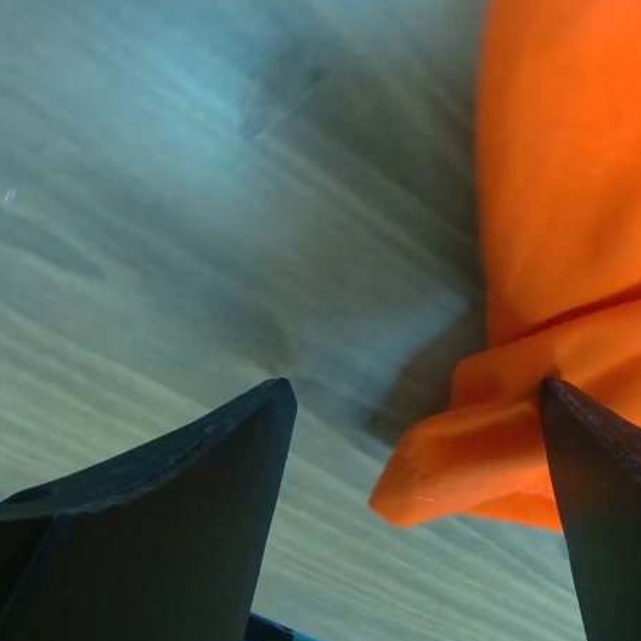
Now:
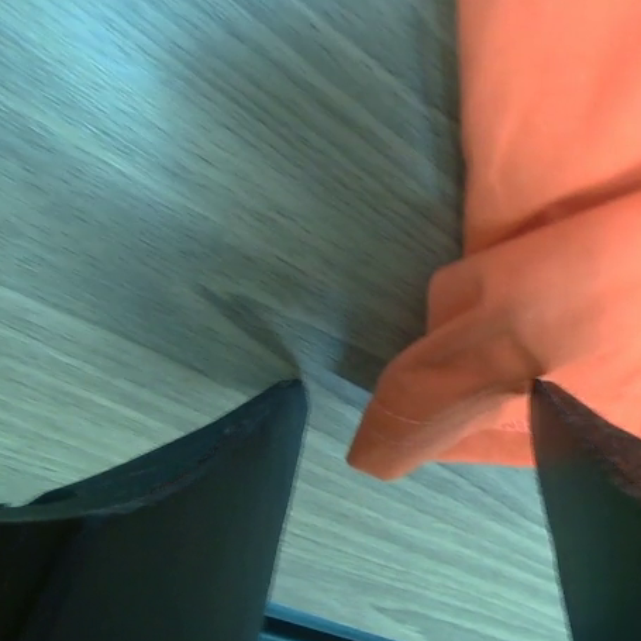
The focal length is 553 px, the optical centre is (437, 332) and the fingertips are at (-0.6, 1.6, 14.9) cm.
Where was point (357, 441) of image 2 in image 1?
[379, 489]
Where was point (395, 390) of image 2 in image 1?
[417, 449]
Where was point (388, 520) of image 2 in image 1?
[420, 572]
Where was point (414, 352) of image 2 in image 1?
[438, 421]
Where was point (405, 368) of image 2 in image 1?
[428, 432]
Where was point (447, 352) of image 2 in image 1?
[469, 423]
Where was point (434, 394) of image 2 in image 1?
[456, 456]
